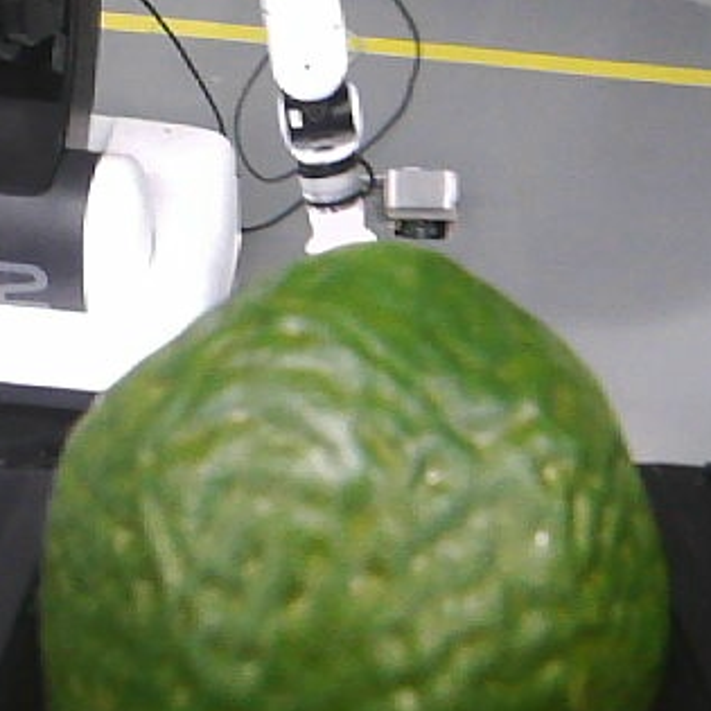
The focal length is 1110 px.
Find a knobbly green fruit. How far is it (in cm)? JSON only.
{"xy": [353, 585], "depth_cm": 7.9}
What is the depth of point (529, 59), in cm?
227.3
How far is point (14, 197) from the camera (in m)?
1.175
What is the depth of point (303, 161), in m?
1.082
